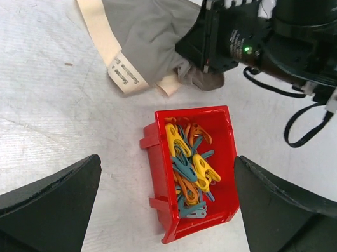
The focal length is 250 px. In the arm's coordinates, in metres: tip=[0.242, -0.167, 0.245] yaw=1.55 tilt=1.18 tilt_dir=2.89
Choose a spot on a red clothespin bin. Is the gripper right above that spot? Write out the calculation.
Red clothespin bin: pixel (191, 112)
Going straight down, the gripper lands at: (96, 177)
Gap right in the image ≈ 0.104 m
Gap up in the image ≈ 0.089 m
Image right, in the arm's axes = (cos(yaw), sin(yaw)) = (cos(1.55), sin(1.55)) = (0.021, 1.000)
Image up, in the arm's axes = (-sin(yaw), cos(yaw)) = (-1.000, 0.021)
Move = gap right × image right + gap up × image up = 0.104 × (0.021, 1.000) + 0.089 × (-1.000, 0.021) = (-0.087, 0.106) m
Goal = tip + move = (0.242, -0.167) + (-0.087, 0.106) = (0.155, -0.061) m
Distance to move = √((-0.087)² + 0.106²) = 0.137 m
Lined up (within 0.02 m)? 0.137 ≥ 0.02, so no
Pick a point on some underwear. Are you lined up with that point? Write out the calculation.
Underwear: pixel (140, 27)
Going straight down, the gripper lands at: (96, 177)
Gap right in the image ≈ 0.047 m
Gap up in the image ≈ 0.246 m
Image right, in the arm's axes = (cos(yaw), sin(yaw)) = (cos(1.55), sin(1.55)) = (0.021, 1.000)
Image up, in the arm's axes = (-sin(yaw), cos(yaw)) = (-1.000, 0.021)
Move = gap right × image right + gap up × image up = 0.047 × (0.021, 1.000) + 0.246 × (-1.000, 0.021) = (-0.245, 0.052) m
Goal = tip + move = (0.242, -0.167) + (-0.245, 0.052) = (-0.003, -0.115) m
Distance to move = √((-0.245)² + 0.052²) = 0.250 m
Lined up (within 0.02 m)? 0.250 ≥ 0.02, so no
